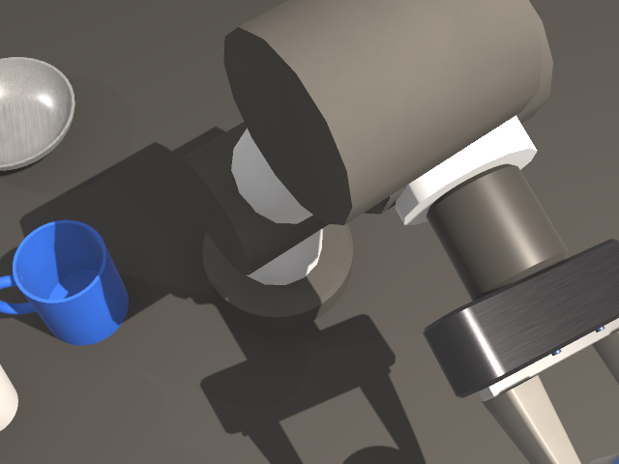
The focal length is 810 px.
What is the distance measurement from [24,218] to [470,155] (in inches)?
21.23

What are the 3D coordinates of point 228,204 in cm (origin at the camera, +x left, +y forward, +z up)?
(5.9, 59.2, 2.0)

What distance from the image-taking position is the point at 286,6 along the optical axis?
14.59 inches

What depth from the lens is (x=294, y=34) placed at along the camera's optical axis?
0.35 m

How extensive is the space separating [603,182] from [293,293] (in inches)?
13.50

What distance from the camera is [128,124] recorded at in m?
0.86

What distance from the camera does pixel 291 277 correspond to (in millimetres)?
725

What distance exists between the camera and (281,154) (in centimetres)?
41.2

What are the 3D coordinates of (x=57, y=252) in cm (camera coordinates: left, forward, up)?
(22.8, 73.4, -1.9)

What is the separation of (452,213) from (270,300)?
12.77 inches

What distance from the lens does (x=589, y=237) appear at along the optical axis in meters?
0.80

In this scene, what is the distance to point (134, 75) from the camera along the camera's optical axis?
0.90 metres

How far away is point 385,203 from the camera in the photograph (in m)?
0.44
